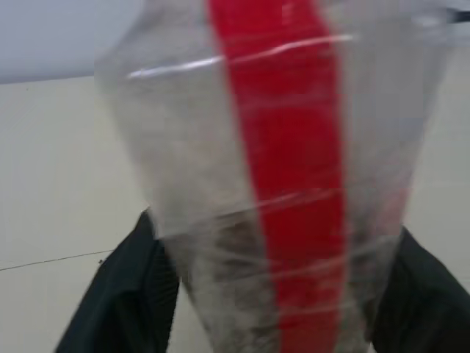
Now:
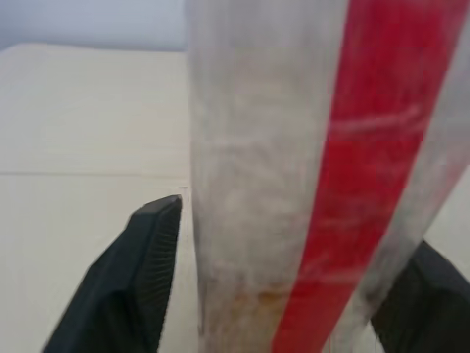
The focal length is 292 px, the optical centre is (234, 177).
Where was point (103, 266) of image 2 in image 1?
on the gripper
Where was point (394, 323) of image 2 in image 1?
on the gripper
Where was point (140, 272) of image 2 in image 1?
on the gripper
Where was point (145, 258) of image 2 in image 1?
on the gripper
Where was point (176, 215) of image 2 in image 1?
on the gripper
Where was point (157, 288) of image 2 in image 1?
on the gripper
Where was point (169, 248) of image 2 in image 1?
on the gripper
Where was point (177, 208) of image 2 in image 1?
on the gripper
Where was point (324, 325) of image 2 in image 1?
moved
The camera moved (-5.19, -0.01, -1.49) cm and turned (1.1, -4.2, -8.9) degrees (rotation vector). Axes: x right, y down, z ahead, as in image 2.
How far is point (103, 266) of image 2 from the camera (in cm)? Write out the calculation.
Same point in image 1: it moves with the camera, so can't triangulate
Depth by eye ≈ 6.0 cm
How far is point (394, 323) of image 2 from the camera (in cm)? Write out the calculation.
Same point in image 1: it moves with the camera, so can't triangulate
Depth by eye ≈ 7.0 cm
